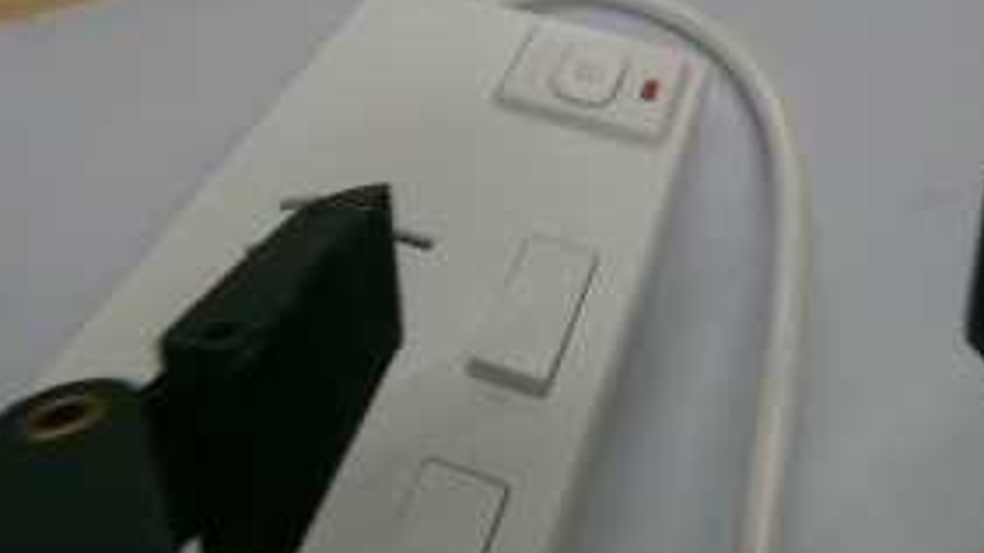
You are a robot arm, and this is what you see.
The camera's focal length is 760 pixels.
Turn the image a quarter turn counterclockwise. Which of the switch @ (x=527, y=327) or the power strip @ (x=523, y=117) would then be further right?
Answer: the switch
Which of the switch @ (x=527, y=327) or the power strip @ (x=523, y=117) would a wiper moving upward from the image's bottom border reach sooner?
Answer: the switch
